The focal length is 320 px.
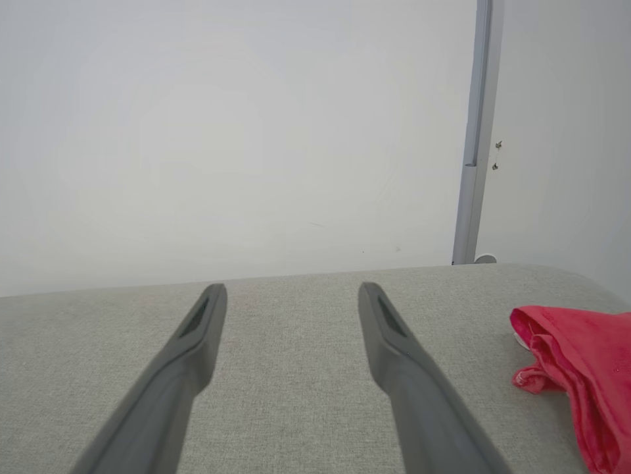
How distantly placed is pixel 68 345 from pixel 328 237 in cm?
44.1

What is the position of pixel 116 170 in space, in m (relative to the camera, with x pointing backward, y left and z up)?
(-0.542, 0.355, 0.119)

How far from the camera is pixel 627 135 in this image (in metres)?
0.616

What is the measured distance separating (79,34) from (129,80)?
91 mm

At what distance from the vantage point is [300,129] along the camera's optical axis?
1.795 ft

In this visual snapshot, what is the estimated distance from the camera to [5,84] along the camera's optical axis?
1.511ft

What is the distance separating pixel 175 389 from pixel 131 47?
570 mm

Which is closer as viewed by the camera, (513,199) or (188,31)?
(188,31)

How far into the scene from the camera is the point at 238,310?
1.261 feet

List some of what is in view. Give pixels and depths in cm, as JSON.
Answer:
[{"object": "garment", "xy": [620, 382], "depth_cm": 21.6}]

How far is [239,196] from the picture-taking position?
23.05 inches

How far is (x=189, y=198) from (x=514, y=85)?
0.594 m

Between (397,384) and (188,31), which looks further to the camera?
(188,31)

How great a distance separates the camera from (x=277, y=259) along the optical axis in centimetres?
64.5

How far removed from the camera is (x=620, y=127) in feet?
1.998

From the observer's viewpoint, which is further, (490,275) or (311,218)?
(311,218)

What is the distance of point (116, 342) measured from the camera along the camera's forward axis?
1.130ft

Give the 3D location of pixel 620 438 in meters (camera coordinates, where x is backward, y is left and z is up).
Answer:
(-0.187, -0.171, -0.113)
